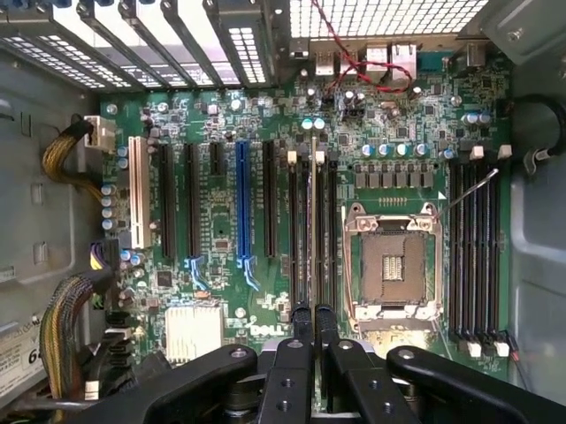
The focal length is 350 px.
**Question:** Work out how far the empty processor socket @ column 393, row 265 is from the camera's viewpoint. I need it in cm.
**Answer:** Around 27.3 cm

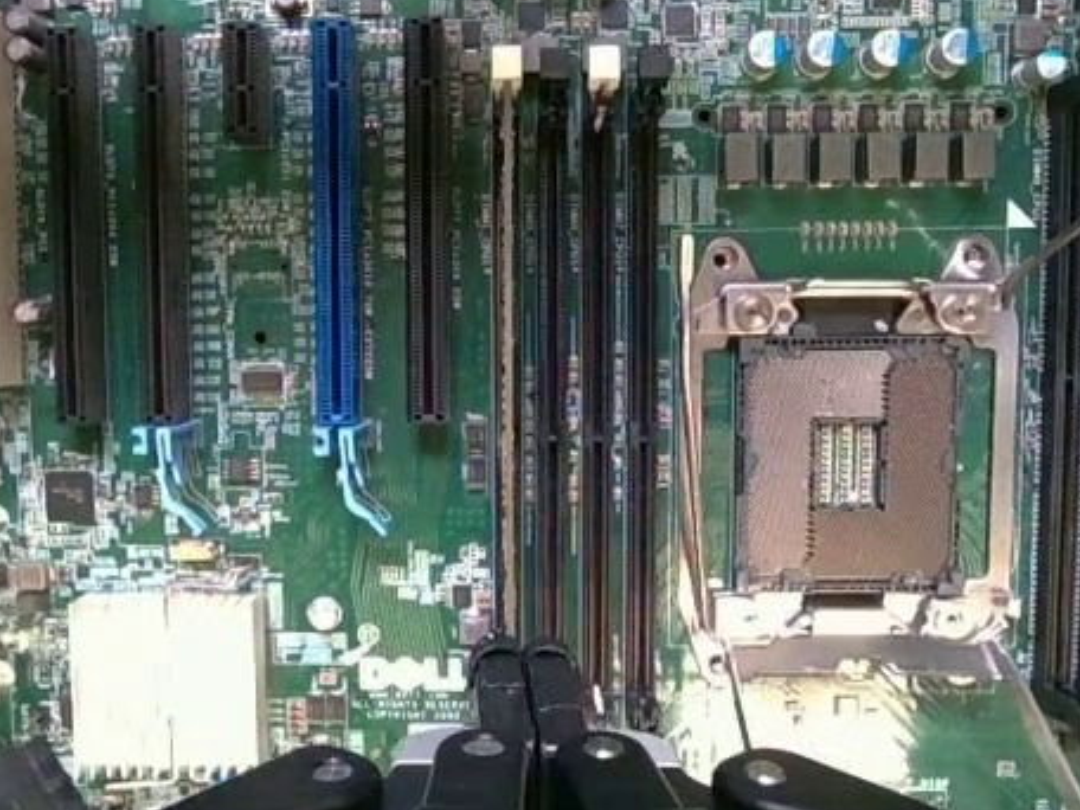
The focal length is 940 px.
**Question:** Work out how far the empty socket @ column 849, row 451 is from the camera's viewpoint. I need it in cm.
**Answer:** Around 21.3 cm

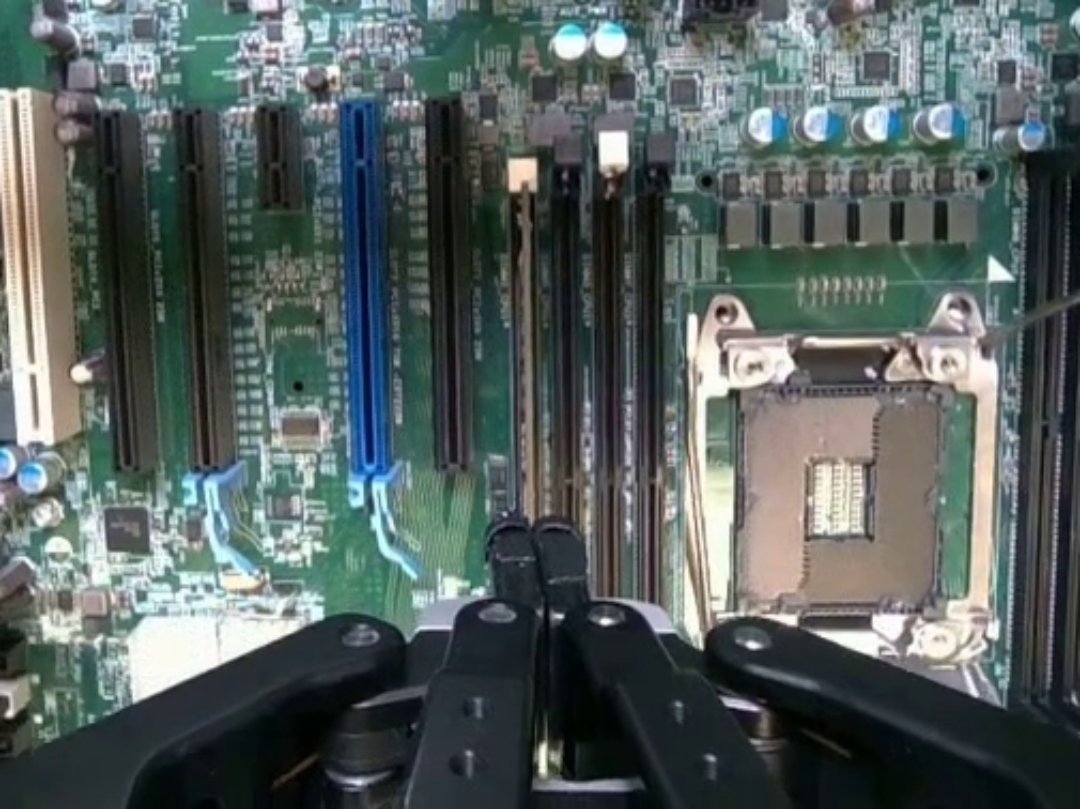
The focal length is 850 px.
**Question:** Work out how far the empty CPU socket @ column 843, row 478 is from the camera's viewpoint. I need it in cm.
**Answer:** Around 20.9 cm

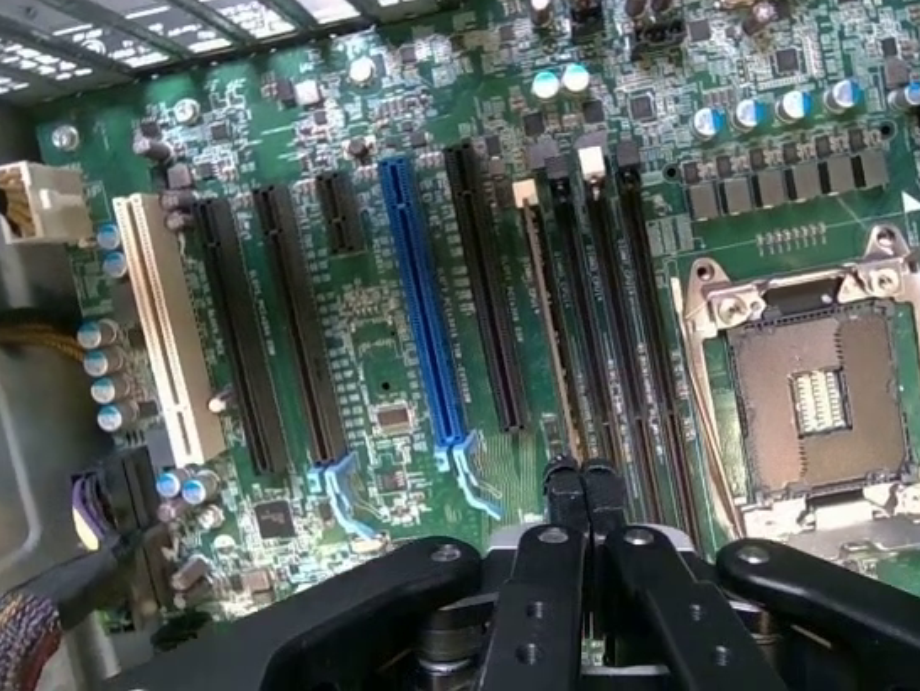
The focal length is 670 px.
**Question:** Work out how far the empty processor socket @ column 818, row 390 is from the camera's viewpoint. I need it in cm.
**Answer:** Around 20.9 cm

